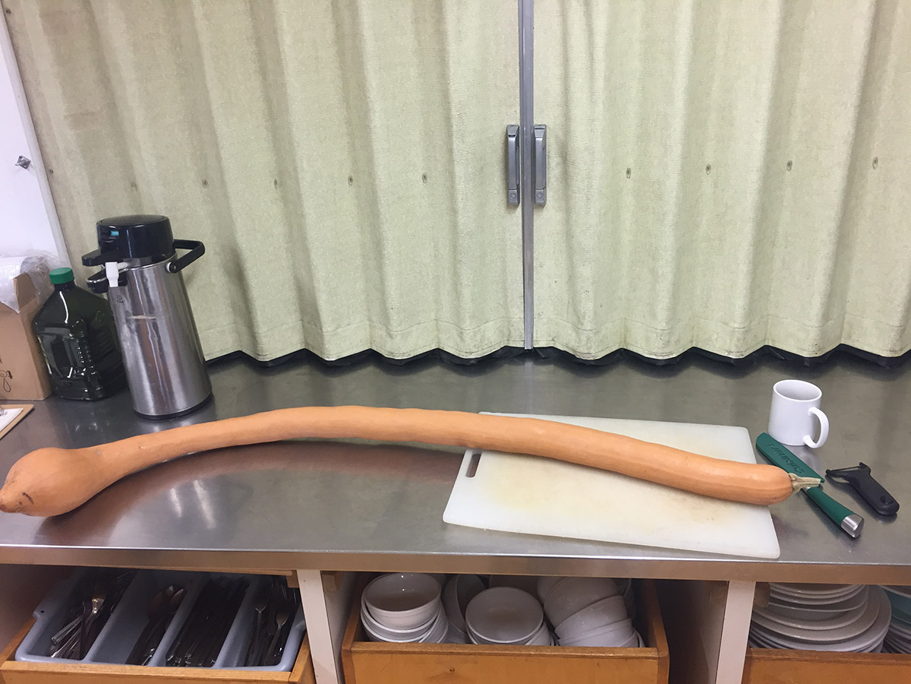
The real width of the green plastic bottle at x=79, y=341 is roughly 0.13 metres.
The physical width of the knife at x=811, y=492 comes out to 0.03 metres.
